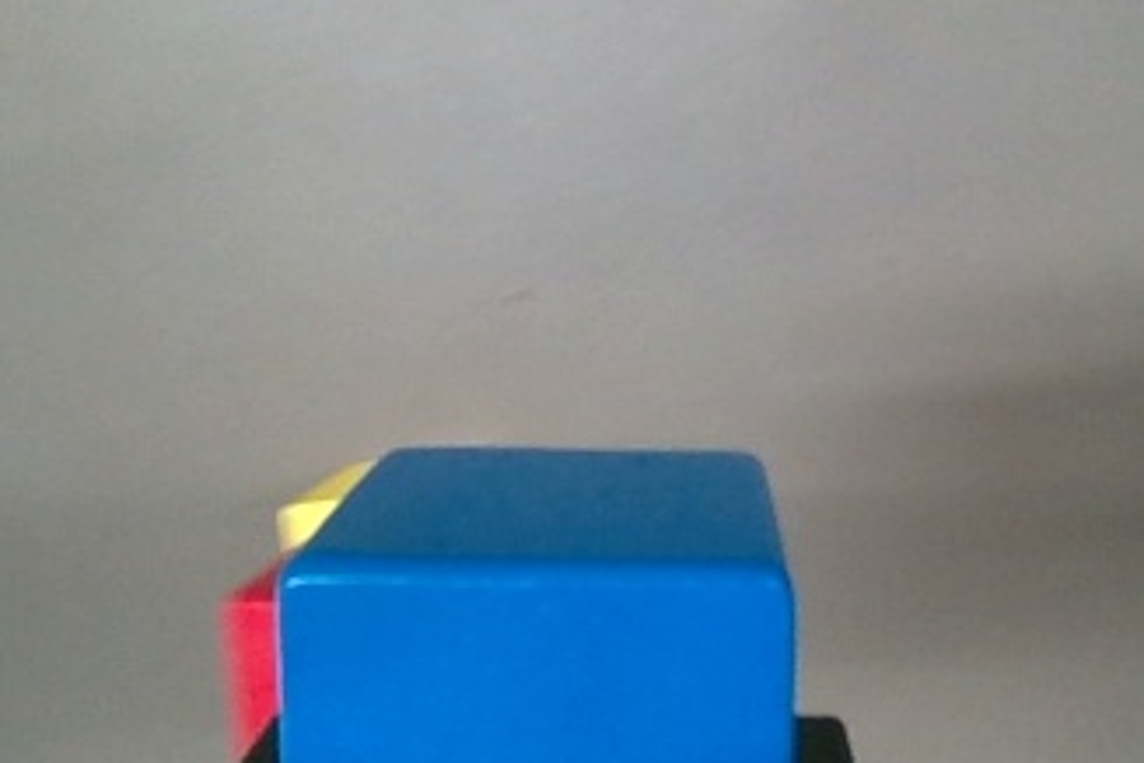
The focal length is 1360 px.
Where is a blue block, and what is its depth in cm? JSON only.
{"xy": [530, 642], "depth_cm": 12.8}
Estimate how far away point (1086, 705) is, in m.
0.38
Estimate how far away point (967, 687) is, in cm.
39.0
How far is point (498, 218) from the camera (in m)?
0.40
